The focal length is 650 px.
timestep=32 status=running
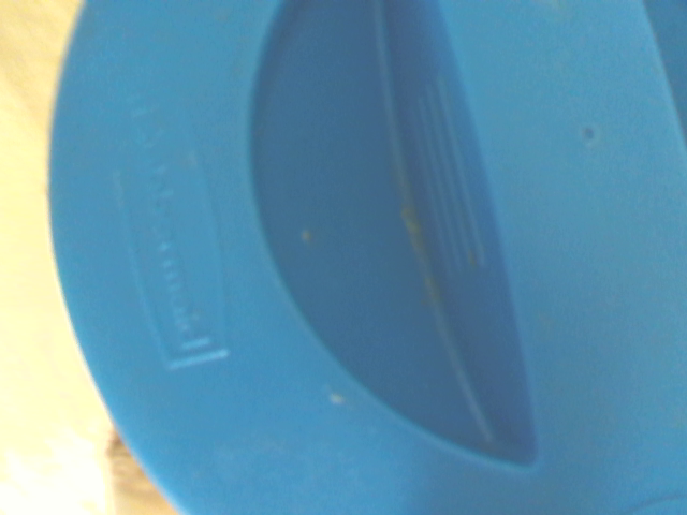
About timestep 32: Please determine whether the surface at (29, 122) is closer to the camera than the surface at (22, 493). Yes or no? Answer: yes
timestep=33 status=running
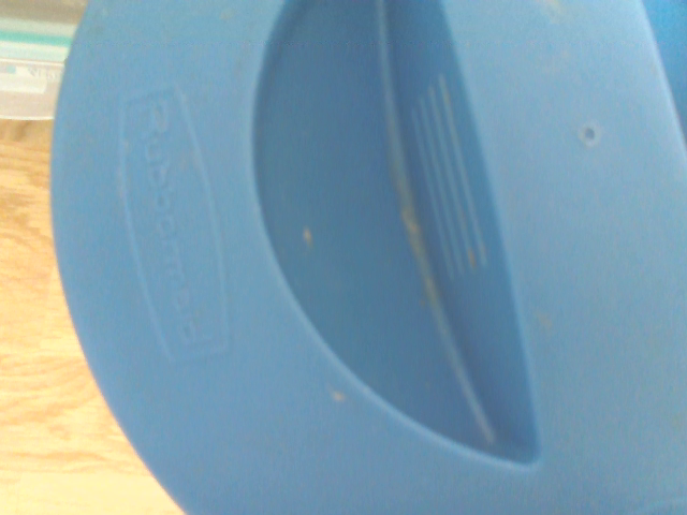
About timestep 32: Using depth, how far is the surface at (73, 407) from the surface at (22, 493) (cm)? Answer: 10.7
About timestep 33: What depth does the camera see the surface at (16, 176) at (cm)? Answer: 31.9
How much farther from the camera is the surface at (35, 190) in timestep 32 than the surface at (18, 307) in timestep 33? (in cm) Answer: 12.4
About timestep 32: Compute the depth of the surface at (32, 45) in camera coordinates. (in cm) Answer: 38.3
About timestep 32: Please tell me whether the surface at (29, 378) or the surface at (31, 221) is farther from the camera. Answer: surface at (29, 378)
